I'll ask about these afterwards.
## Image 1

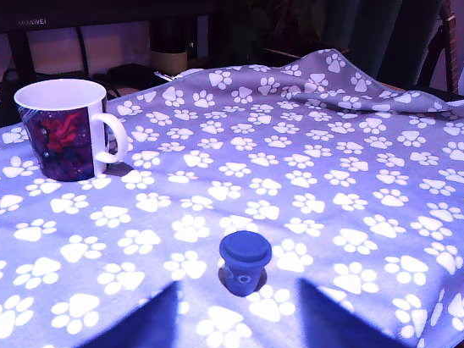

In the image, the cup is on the left.
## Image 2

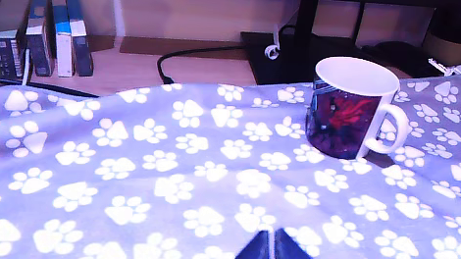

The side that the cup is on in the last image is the right.
